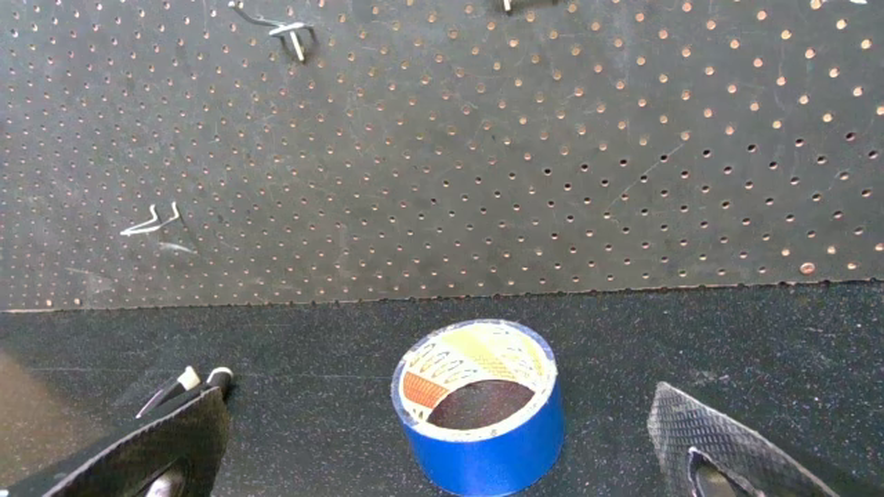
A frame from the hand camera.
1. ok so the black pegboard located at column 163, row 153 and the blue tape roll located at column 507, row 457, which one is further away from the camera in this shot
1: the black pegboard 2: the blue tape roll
1
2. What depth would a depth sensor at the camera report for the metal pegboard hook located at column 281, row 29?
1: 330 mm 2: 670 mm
1
